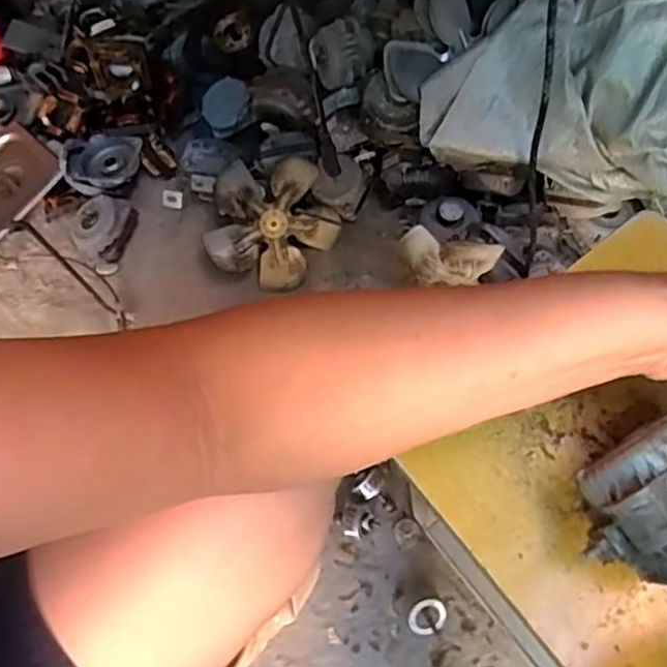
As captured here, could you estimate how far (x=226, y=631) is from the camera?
36.6 cm

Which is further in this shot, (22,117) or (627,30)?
(22,117)

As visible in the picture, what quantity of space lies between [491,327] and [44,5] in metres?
1.203

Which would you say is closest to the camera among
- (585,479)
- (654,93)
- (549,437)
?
(585,479)

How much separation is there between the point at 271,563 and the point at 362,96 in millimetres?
625

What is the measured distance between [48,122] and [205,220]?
31.2 cm

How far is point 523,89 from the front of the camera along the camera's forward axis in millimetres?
734

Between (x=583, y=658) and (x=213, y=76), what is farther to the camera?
(x=213, y=76)

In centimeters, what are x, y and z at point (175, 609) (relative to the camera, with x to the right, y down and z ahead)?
(-7.9, 13.7, 35.4)

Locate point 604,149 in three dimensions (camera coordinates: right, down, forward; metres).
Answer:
(0.300, -0.204, 0.744)

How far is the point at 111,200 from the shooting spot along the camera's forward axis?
97.5cm

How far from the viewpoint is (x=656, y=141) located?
2.298 feet

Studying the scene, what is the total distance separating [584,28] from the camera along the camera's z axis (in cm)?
70.6

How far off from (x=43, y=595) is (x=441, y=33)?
664 millimetres

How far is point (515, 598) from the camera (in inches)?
14.65

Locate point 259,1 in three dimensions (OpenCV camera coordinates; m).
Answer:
(-0.112, -0.498, 1.008)

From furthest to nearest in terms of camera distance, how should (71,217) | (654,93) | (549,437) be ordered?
(71,217) > (654,93) > (549,437)

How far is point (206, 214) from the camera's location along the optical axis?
3.275 feet

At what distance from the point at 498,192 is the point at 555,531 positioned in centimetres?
58.2

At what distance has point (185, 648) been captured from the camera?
361 millimetres

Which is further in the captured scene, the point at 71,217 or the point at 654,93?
the point at 71,217

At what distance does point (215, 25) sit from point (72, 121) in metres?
0.271

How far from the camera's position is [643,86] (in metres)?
0.681
